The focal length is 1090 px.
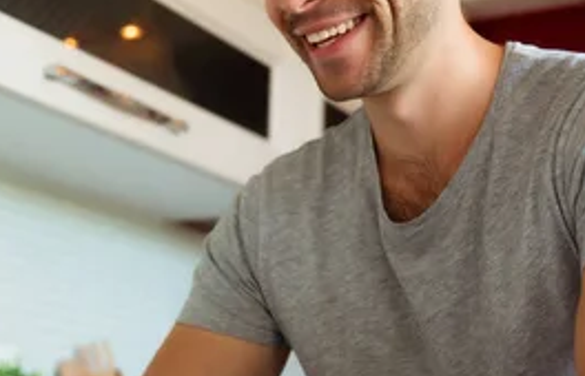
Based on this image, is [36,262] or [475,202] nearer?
[475,202]

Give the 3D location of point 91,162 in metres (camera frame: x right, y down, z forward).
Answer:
(-0.41, -0.05, 2.28)

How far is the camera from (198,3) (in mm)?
2363

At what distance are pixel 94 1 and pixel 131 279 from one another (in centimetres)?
92

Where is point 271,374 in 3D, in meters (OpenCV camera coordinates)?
(-0.02, 0.23, 1.32)

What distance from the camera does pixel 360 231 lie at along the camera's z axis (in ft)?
4.08

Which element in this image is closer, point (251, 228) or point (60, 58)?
point (251, 228)

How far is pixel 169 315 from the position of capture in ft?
9.56

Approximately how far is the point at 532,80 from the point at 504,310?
27 cm

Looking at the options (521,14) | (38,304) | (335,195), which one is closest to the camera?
(335,195)

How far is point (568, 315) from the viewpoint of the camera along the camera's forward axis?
3.46 ft

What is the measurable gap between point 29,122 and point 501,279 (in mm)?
1155

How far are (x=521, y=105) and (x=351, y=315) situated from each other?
11.7 inches

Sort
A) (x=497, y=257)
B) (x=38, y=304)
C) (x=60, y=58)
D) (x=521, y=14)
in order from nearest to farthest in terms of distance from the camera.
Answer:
1. (x=497, y=257)
2. (x=60, y=58)
3. (x=38, y=304)
4. (x=521, y=14)

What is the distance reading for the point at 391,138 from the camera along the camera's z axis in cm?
130

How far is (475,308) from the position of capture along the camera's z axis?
111cm

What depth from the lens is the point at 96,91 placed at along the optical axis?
203cm

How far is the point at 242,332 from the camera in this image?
1.29 meters

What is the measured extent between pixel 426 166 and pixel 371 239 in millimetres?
112

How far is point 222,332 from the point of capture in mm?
1288

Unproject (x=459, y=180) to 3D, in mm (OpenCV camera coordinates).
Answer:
(181, -8, 1167)

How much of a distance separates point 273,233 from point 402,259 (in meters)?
0.19
